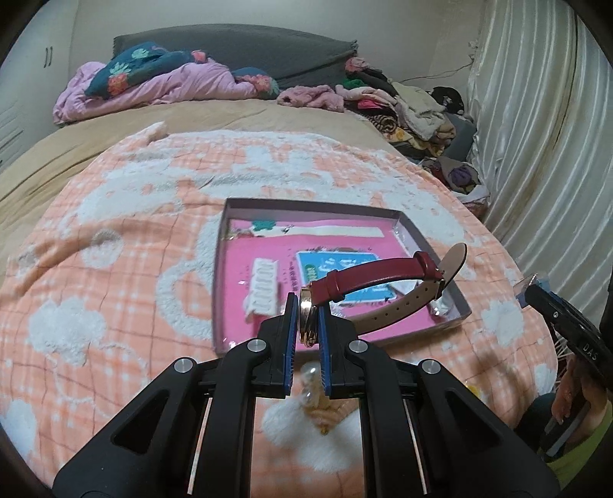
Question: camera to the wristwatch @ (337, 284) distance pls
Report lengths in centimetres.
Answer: 10.4 cm.

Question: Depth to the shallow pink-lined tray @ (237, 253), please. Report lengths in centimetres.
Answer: 29.5 cm.

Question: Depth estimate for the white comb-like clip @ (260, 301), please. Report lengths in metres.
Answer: 0.206 m.

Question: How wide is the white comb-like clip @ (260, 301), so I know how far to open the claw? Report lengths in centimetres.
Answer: 2.6 cm.

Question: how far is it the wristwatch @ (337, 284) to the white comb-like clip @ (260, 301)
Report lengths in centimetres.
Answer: 12.1 cm.

